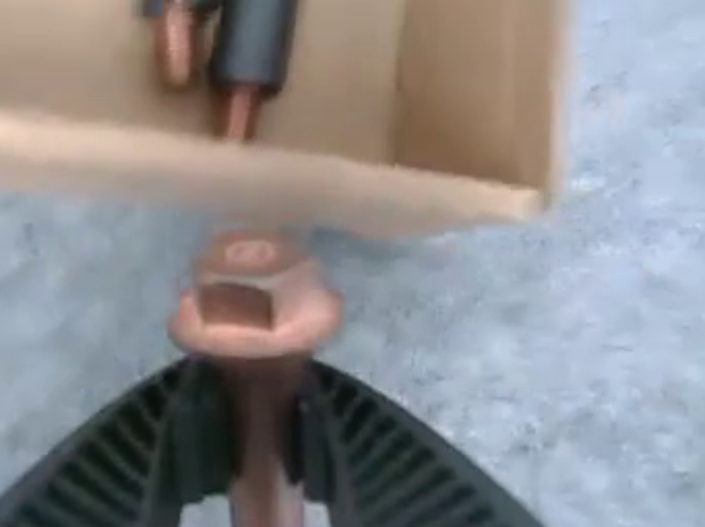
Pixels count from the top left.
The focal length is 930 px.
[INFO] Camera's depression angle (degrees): 67
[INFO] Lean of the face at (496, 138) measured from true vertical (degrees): 4
